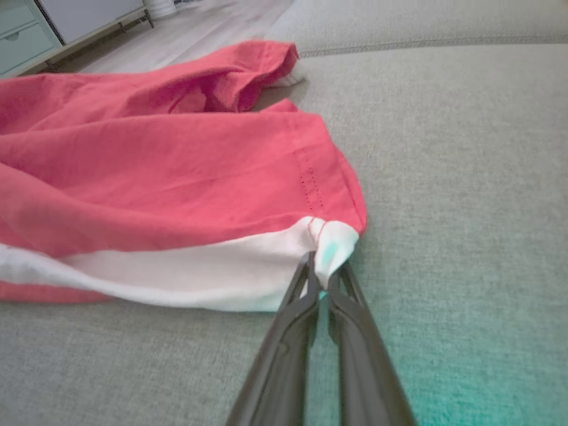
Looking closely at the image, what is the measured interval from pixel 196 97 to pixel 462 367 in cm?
21.1

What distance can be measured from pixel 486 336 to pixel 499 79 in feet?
0.662

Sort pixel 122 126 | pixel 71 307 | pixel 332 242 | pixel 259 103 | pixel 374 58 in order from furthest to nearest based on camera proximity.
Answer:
pixel 374 58, pixel 259 103, pixel 122 126, pixel 71 307, pixel 332 242

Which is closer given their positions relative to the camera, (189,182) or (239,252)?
(239,252)

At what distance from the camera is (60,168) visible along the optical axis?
0.602 feet

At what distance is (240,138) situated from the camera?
0.504 ft

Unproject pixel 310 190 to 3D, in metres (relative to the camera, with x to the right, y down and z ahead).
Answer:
(0.012, -0.010, 0.127)

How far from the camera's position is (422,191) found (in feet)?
0.447

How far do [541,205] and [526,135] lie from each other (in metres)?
0.056

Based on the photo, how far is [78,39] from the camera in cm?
210.9

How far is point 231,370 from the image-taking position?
0.104 metres

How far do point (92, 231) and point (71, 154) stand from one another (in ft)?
0.240

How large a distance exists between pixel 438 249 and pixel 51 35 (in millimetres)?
2581

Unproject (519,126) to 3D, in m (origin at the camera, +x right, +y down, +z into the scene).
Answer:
(0.136, -0.051, 0.156)

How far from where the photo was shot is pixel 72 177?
181mm

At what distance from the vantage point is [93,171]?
0.177 meters

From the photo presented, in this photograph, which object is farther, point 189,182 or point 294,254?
point 189,182

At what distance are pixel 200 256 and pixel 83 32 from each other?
2682 millimetres

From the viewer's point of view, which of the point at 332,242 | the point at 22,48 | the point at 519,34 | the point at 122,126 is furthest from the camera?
the point at 22,48

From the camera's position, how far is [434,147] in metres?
0.157

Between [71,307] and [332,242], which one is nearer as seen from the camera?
[332,242]

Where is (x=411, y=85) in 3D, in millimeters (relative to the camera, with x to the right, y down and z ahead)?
(96, -96, 215)

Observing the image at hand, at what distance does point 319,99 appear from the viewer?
8.85 inches
